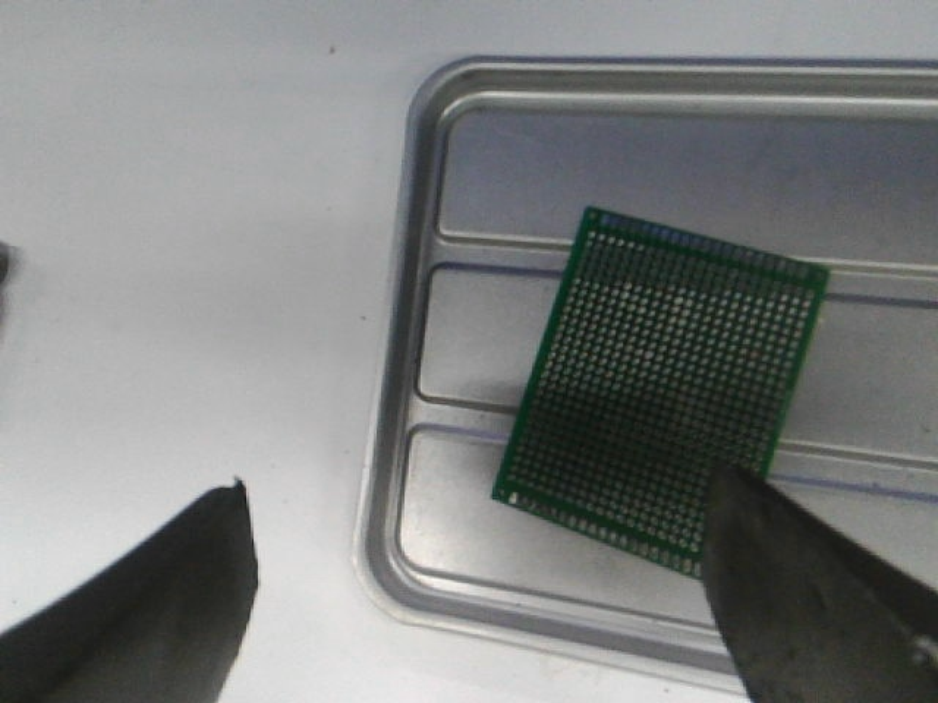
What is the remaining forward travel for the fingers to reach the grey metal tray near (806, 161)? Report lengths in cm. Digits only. 8.6
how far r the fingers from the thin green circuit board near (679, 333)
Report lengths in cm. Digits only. 8.8
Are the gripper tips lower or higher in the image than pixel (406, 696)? higher
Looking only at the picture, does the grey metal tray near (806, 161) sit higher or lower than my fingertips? higher
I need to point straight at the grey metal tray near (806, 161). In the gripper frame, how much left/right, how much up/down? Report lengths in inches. right by 3.2, up by 1.9
